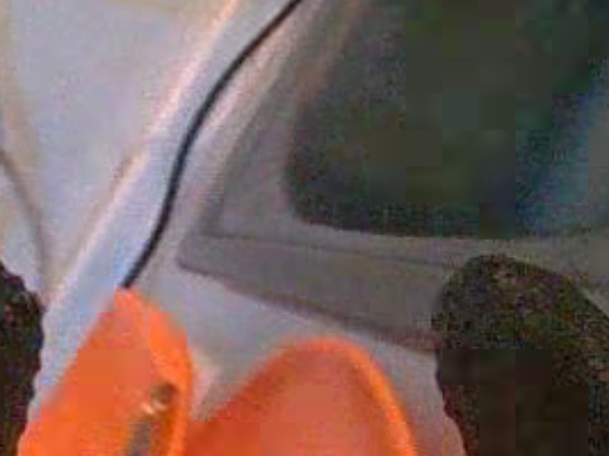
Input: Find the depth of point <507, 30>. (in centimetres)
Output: 52.9 centimetres
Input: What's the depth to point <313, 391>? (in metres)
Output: 0.254 metres
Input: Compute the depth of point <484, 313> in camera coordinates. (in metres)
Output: 0.096 metres
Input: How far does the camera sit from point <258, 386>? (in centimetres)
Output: 28.3 centimetres
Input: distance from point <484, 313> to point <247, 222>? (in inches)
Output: 13.8 inches
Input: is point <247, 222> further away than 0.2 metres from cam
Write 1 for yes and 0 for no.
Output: 1
